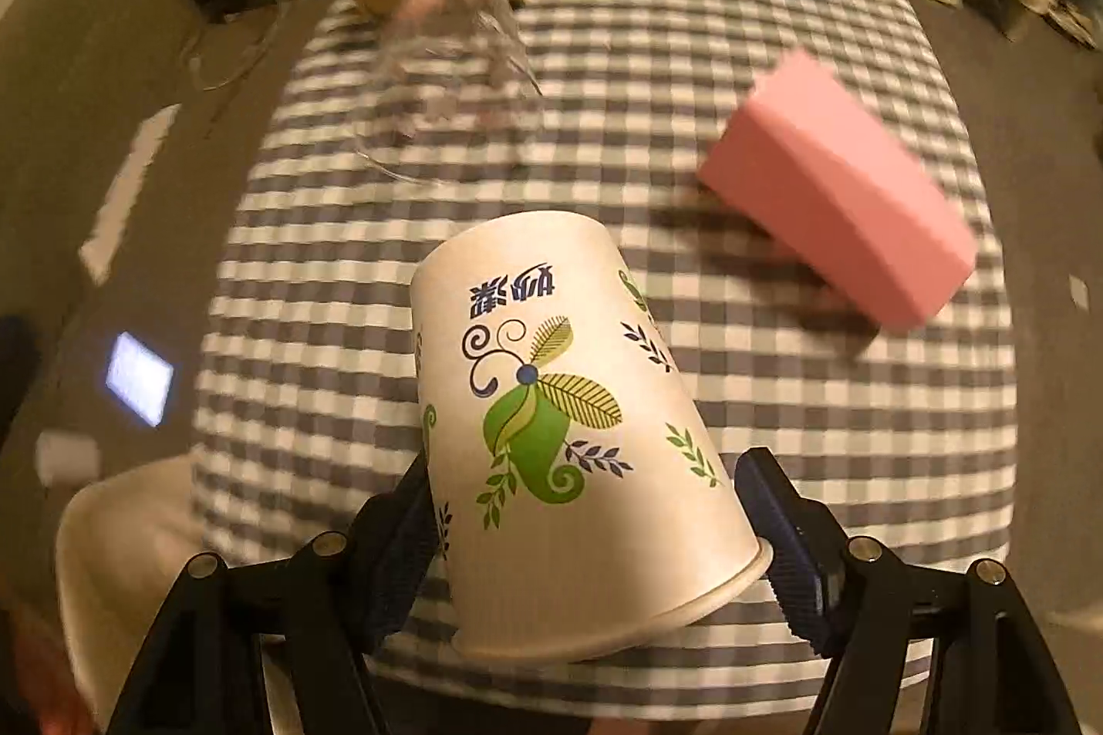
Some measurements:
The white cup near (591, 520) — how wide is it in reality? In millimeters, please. 52 mm.
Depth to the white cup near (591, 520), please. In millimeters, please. 68 mm.
